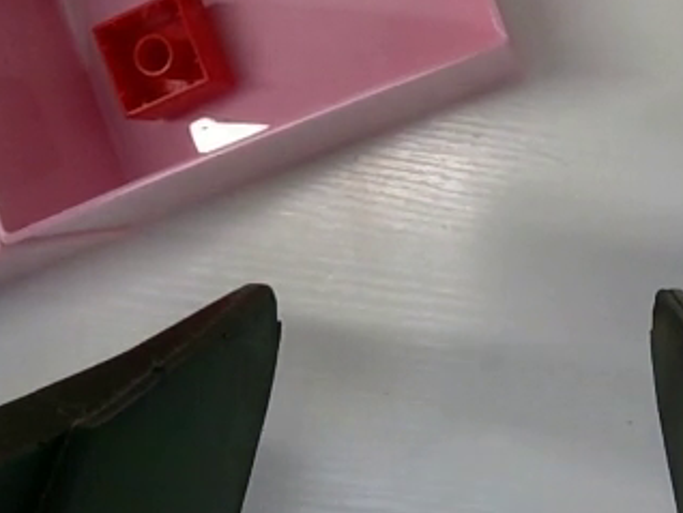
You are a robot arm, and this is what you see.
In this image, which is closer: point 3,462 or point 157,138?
point 3,462
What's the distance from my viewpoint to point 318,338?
30.2 cm
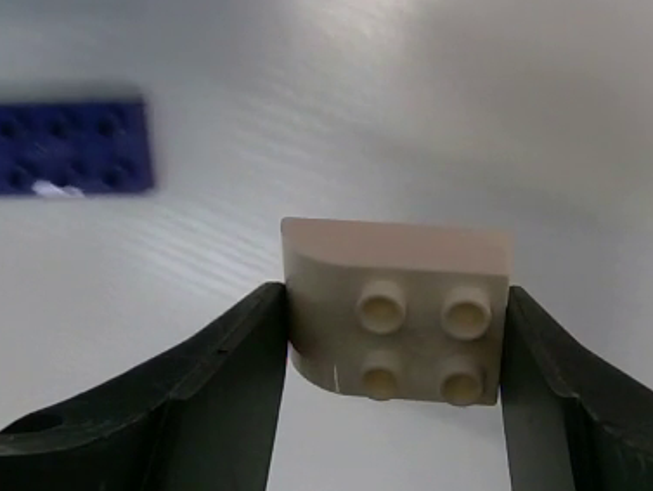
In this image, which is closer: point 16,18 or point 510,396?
point 510,396
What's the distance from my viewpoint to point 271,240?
23.7 cm
